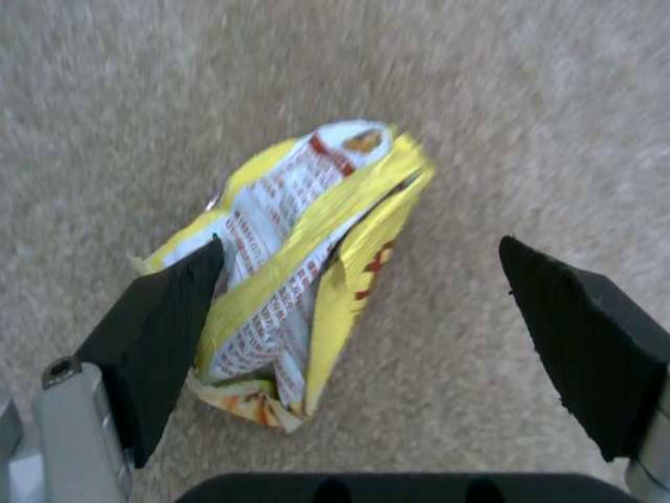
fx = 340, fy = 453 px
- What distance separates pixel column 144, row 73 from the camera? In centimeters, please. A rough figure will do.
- Approx. 13 centimeters.
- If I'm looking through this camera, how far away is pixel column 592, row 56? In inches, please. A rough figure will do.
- Approx. 6 inches.
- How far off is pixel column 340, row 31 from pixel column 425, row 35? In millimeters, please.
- Approx. 37 millimeters.
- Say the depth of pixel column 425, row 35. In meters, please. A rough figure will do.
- Approx. 0.14 meters.
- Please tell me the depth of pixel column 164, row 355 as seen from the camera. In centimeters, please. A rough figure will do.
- Approx. 8 centimeters.
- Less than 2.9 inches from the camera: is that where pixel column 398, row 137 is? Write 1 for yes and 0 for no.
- 0
